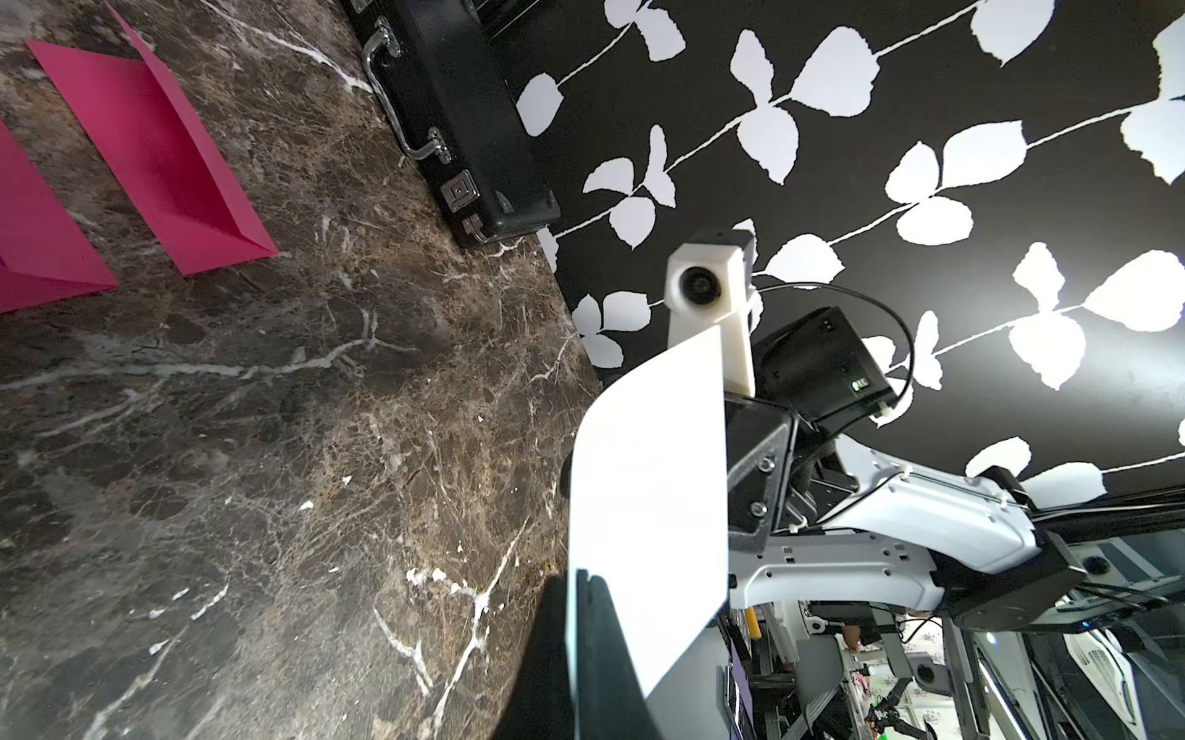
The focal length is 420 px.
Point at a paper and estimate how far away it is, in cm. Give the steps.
Pixel: (125, 98)
Endpoints: (113, 173), (198, 116)
Apparent size = √((198 - 113)² + (173 - 116)²) = 102 px
Real size ≈ 5.9 cm
Distance from the camera = focal length × real size / apparent size = 420 × 5.9 / 102 = 24.3 cm
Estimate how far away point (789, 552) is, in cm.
40.8
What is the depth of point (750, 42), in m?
0.584
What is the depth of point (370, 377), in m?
0.314
